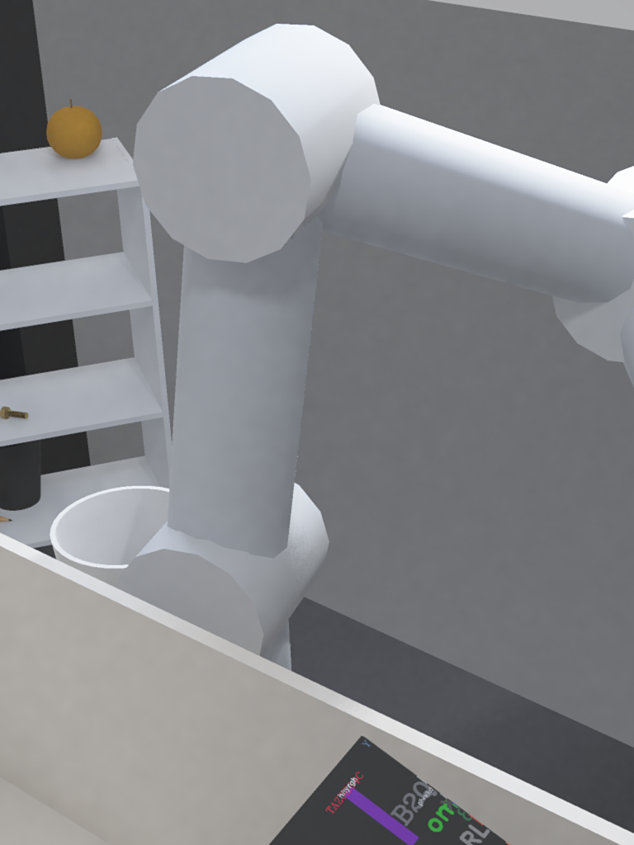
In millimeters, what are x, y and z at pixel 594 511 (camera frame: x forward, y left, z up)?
(2505, -450, -144)

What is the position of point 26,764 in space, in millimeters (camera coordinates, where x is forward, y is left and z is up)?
(844, 159, -187)

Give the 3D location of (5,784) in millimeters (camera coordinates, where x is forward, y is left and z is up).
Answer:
(864, 174, -202)

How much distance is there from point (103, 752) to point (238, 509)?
148mm

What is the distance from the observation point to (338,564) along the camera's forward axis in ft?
7.860

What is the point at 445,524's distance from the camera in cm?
248.8

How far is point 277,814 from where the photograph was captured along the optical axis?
2.319 ft

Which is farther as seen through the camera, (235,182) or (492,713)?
(492,713)

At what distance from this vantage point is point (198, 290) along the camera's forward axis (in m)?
0.698

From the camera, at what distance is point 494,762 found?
2.850ft

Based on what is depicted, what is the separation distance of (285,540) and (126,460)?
1330mm

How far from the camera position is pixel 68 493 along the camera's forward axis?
2.018m

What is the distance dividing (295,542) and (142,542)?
177 mm

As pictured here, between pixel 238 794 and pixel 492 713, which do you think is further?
pixel 492 713

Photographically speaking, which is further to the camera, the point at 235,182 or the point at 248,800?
the point at 248,800

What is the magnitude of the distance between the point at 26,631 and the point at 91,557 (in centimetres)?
14.6

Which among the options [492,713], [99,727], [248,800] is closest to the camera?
[248,800]

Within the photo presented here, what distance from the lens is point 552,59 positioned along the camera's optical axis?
16.165 ft

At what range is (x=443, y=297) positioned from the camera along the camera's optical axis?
3.293 m

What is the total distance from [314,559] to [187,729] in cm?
12.6

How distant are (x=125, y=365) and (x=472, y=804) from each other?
1.445 metres

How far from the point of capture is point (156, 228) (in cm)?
373.0

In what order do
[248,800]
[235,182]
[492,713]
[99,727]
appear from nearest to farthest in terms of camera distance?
1. [235,182]
2. [248,800]
3. [99,727]
4. [492,713]
